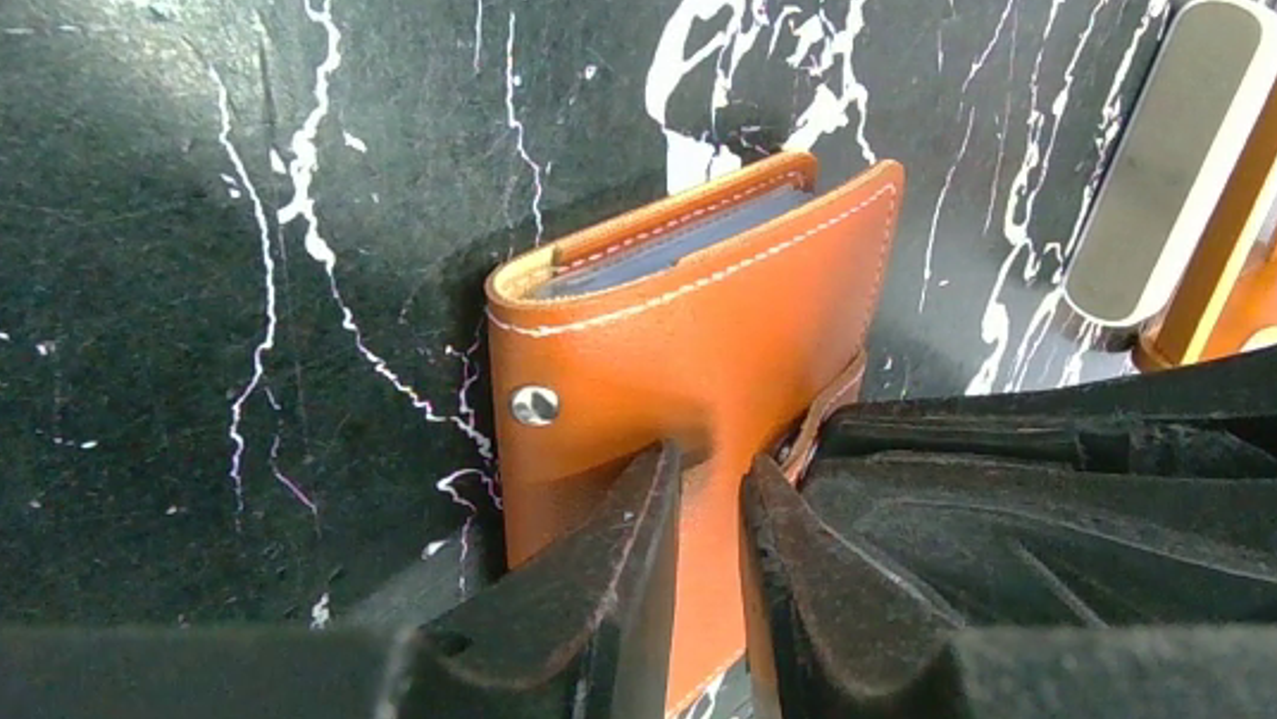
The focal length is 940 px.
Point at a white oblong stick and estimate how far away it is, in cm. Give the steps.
Pixel: (1173, 151)
Opposite edges: (1118, 138), (1225, 185)
Size in pixels = √((1225 - 1118)² + (185 - 138)²) = 117 px
Actual size ≈ 3.8 cm
Distance = focal length · actual size / size in pixels = 940 · 3.8 / 117 = 30.5 cm
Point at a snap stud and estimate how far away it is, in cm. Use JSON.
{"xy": [532, 405], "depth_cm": 12.4}
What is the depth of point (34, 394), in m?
0.09
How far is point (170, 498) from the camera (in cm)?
10.3
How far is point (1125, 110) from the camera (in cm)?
28.8
